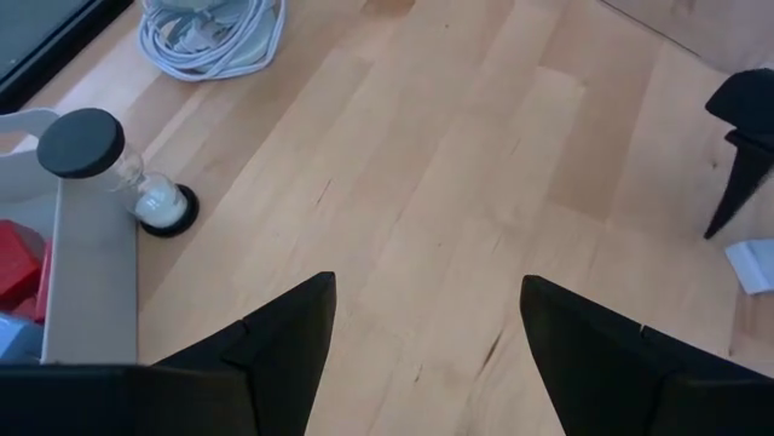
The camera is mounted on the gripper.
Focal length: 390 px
Prompt: how far left or right do the fingers have to go to be in line with the red block located at 19,240
I need it in cm.
Response: 27.9 centimetres left

Prompt: What forward advance puts the fingertips level with the red block located at 19,240 (cm)?
Response: about 16.2 centimetres

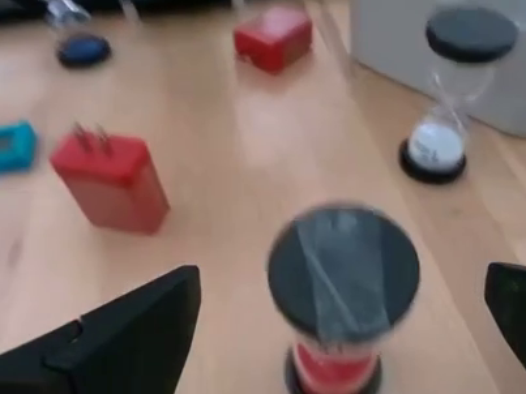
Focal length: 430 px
Prompt: how far left or right do the fingers have to go to be in line with the dark round cap located at 471,33
I need it in cm.
Response: 7.3 centimetres right

Prompt: What forward advance puts the fingertips level with the red-sand timer located at 343,277 (cm)?
Response: about 1.6 centimetres

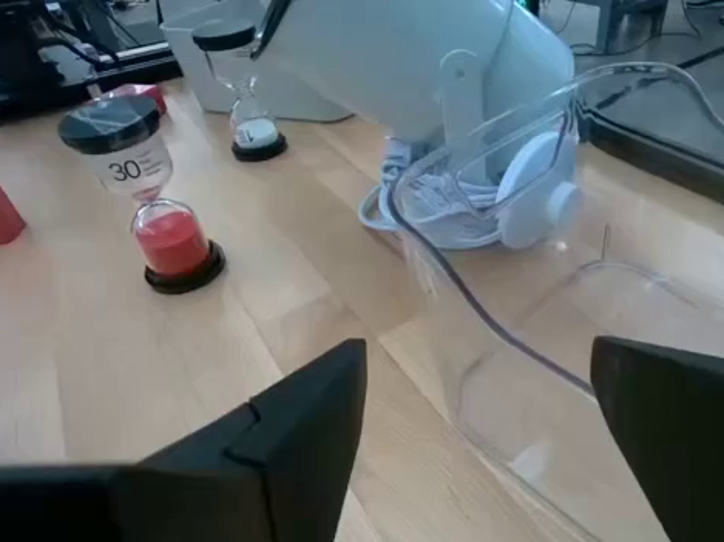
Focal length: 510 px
Prompt: how far left or right do the fingers have to go to be in line with the red-sand hourglass located at 108,128
I need it in cm.
Response: 16.7 centimetres left

Prompt: What forward advance puts the fingertips level with the red-sand hourglass located at 108,128 (cm)?
Response: about 15.0 centimetres

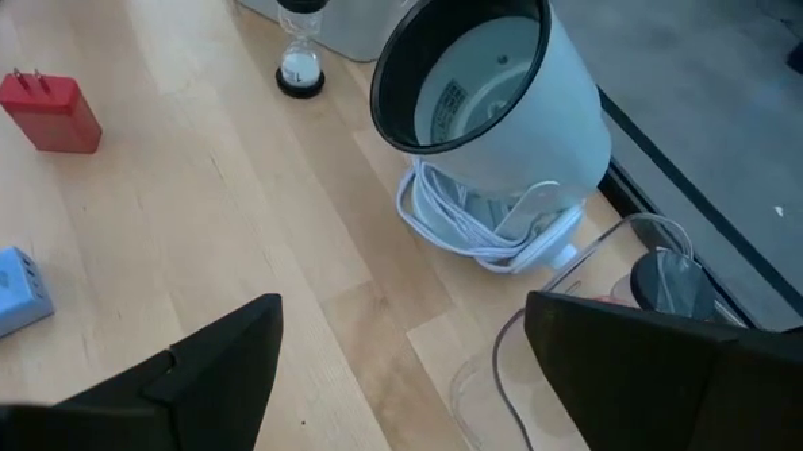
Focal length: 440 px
Prompt: how far left or right do the fingers have to go to be in line with the dark round cap located at 672,288
I need it in cm.
Response: 16.5 centimetres right

Prompt: What forward advance puts the fingertips level with the dark round cap located at 672,288 (cm)?
Response: about 13.1 centimetres

